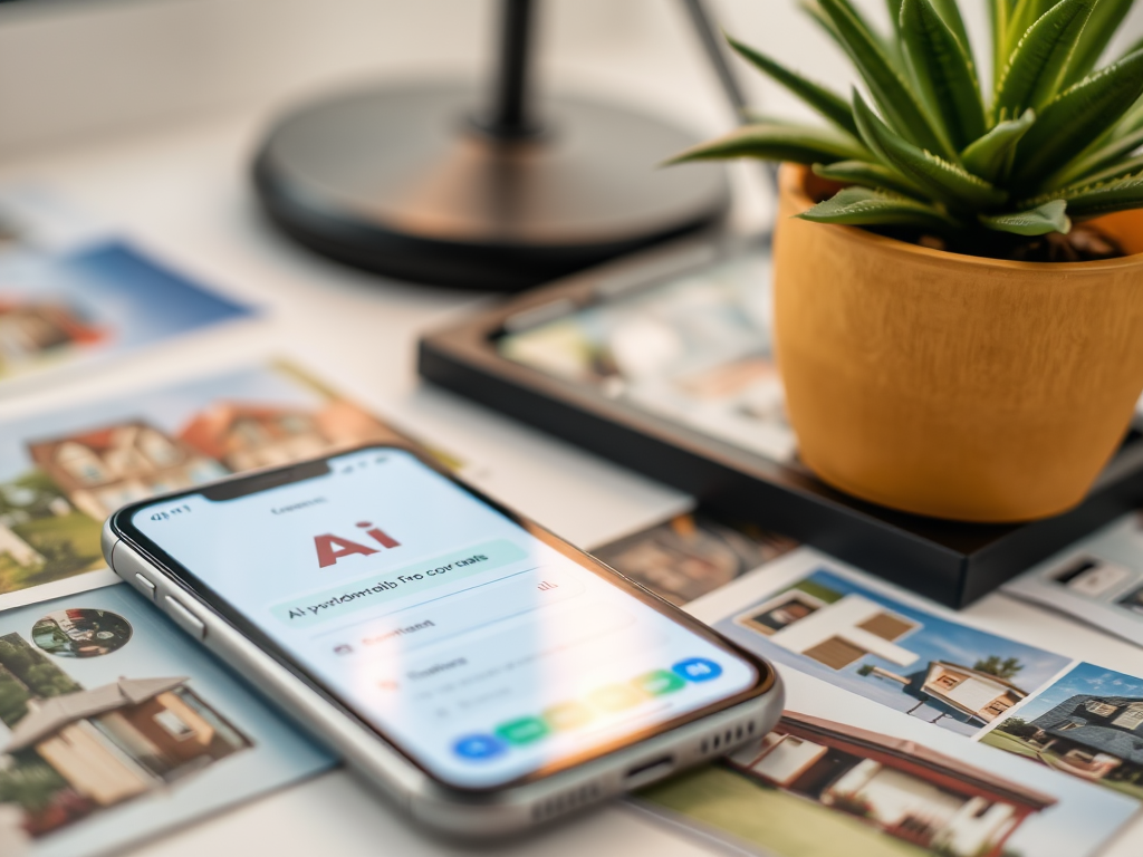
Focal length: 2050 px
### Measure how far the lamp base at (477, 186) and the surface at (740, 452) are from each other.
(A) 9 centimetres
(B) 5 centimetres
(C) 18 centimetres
(C) 18 centimetres

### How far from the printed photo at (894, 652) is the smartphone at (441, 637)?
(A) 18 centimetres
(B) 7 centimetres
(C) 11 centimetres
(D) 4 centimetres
(C) 11 centimetres

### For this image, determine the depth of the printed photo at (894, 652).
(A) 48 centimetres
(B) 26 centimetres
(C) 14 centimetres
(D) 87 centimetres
(A) 48 centimetres

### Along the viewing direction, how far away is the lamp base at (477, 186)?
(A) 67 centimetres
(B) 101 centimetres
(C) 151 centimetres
(A) 67 centimetres

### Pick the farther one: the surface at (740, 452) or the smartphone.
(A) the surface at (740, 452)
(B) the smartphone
(A) the surface at (740, 452)

